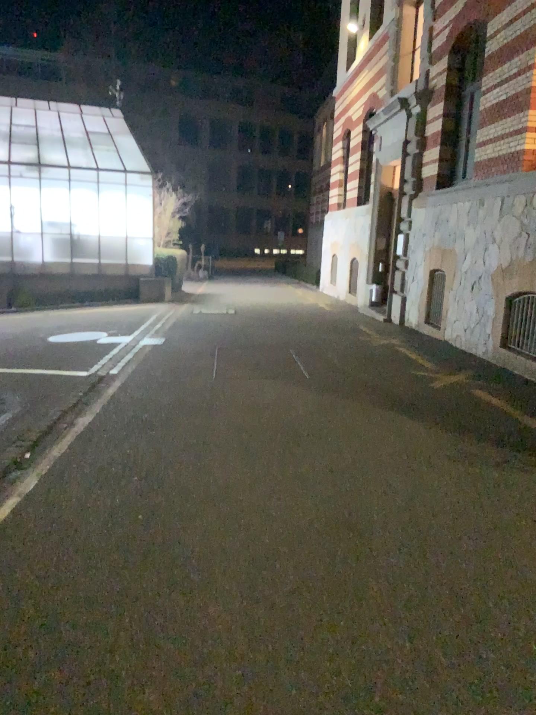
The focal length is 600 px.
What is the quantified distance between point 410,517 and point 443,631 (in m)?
1.05

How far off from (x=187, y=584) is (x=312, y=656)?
712mm

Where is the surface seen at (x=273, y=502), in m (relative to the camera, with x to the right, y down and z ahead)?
(0.04, 0.91, 3.57)

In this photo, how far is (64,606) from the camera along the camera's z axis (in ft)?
8.21

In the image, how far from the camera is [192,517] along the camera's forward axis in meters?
3.37

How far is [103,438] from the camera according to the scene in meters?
4.68

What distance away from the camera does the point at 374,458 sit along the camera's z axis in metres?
4.33

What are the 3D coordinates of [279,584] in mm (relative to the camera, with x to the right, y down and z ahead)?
(55, 1055, 2691)

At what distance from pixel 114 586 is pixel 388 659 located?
3.98 ft

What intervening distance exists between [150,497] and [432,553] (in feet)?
5.46

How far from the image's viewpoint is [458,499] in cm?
364

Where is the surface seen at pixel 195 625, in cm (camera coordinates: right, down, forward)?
(-29, 110, 238)

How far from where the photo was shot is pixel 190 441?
4641mm

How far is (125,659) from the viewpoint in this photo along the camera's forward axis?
219 centimetres

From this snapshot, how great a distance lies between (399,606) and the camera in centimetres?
254

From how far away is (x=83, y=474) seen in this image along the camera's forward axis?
3.97m
